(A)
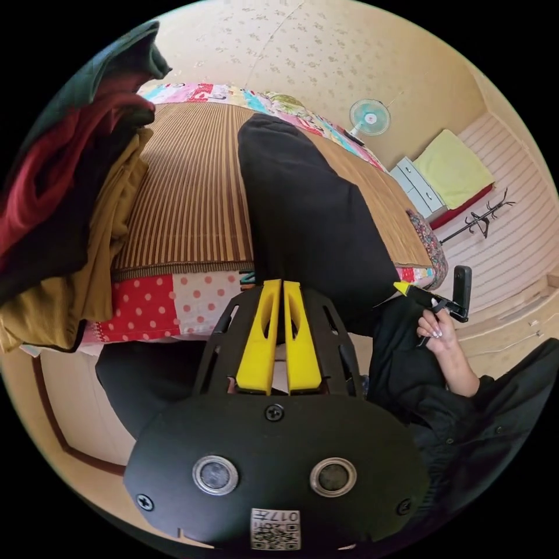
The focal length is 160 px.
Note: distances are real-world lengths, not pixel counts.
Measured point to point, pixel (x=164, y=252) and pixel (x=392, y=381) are 23.3 inches apart.
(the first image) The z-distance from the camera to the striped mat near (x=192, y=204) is 9.0 inches.
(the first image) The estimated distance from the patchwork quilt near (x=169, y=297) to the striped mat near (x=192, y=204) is 6.2 inches.
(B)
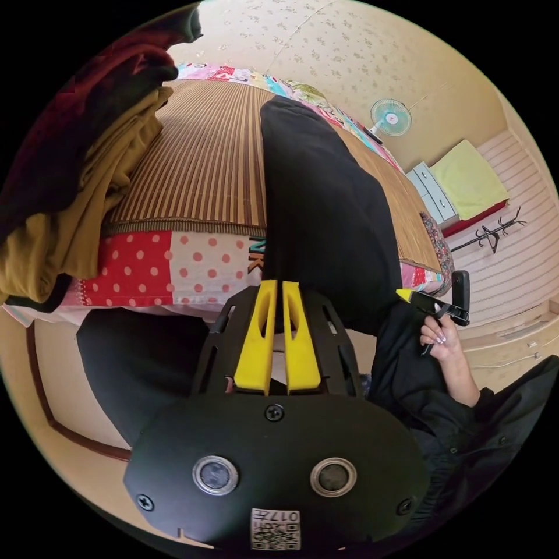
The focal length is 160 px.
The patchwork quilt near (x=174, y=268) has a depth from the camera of 6.1 inches.
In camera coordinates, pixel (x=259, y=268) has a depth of 8.1 inches.
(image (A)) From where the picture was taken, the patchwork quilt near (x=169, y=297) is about 7.2 inches away.
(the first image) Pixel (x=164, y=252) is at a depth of 7.4 inches.
